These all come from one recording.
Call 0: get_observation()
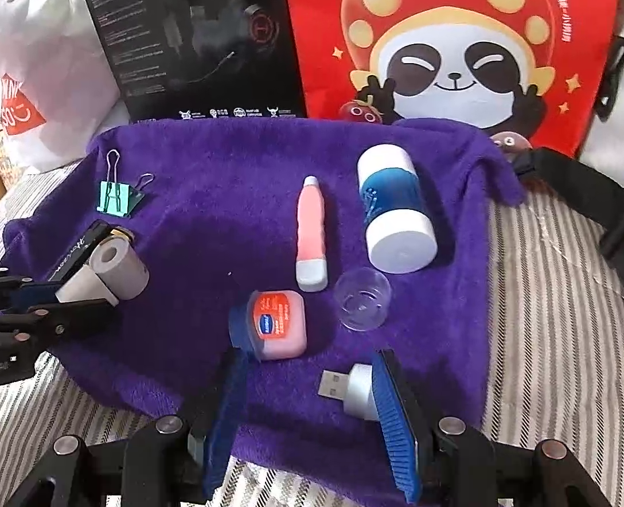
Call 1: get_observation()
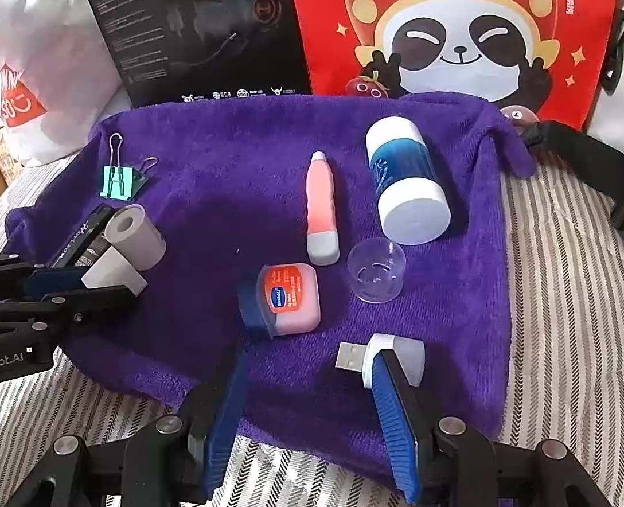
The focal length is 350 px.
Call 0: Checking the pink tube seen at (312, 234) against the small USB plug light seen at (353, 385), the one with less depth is the small USB plug light.
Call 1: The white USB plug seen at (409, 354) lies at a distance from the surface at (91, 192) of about 28.7 cm.
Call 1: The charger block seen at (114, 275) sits 17.4 cm from the camera.
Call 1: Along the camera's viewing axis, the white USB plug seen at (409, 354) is 12.7 cm out.
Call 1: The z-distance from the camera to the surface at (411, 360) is 12.6 cm.
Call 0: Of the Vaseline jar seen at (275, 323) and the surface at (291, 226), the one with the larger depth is the surface at (291, 226).
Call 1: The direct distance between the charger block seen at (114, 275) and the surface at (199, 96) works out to 21.4 cm.
